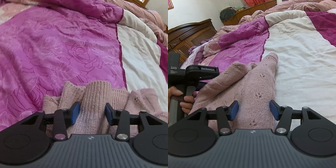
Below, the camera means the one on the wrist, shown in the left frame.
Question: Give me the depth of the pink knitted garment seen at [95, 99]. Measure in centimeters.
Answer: 13.4 centimeters from the camera.

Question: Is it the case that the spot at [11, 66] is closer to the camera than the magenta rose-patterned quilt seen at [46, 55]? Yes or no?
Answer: yes

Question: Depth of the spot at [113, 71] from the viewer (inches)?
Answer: The depth is 10.4 inches.

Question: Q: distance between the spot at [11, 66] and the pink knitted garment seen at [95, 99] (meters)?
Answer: Close to 0.156 meters.

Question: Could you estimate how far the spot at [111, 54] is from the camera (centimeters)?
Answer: Estimated at 31.2 centimeters.

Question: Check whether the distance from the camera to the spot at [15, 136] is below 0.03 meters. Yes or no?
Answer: no

